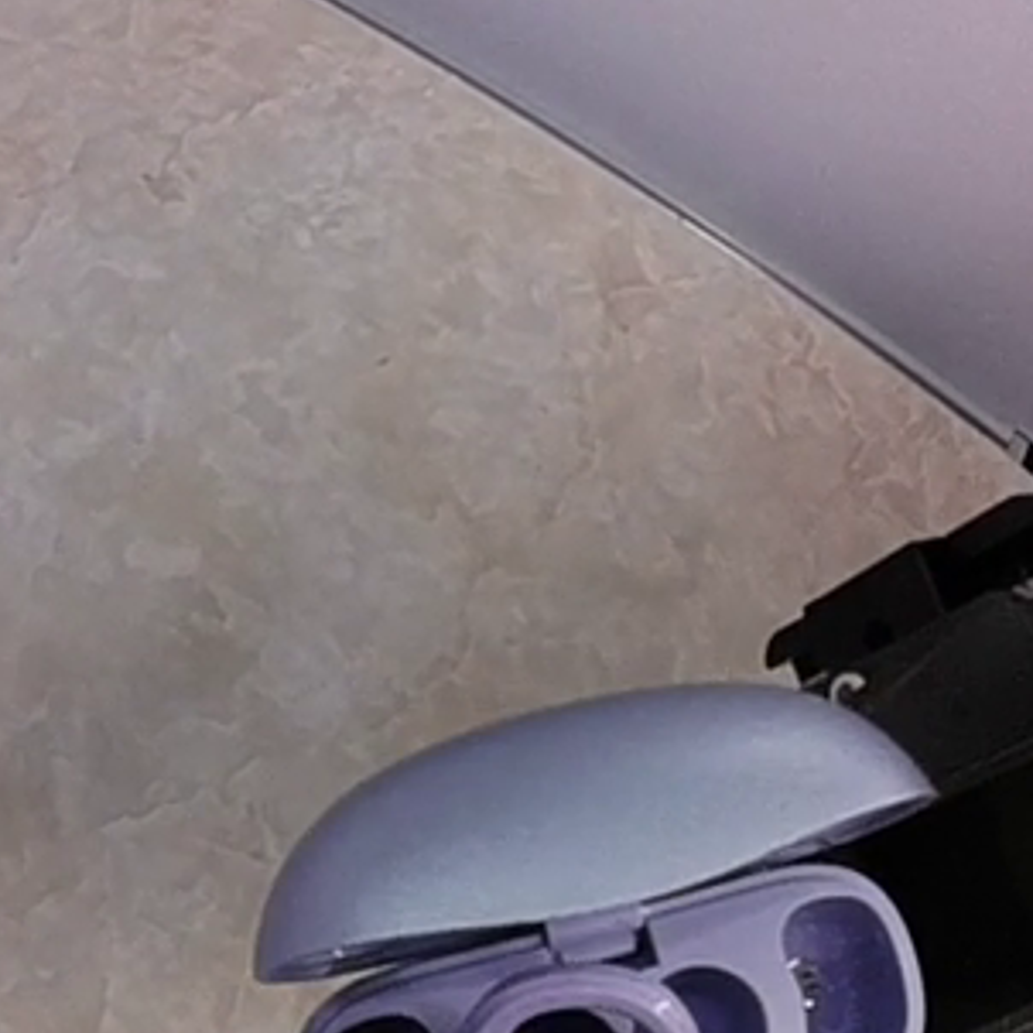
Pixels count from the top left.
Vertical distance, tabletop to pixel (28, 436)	0 mm
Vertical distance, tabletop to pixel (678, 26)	47 mm
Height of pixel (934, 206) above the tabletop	40 mm
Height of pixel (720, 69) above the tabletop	38 mm
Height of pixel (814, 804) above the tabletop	260 mm
